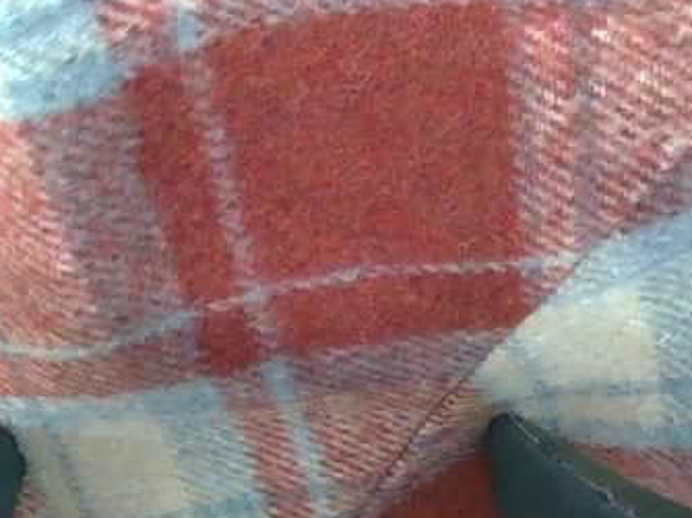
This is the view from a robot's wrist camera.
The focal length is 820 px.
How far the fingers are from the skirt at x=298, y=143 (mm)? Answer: The separation between the fingertips and the skirt at x=298, y=143 measures 54 mm.
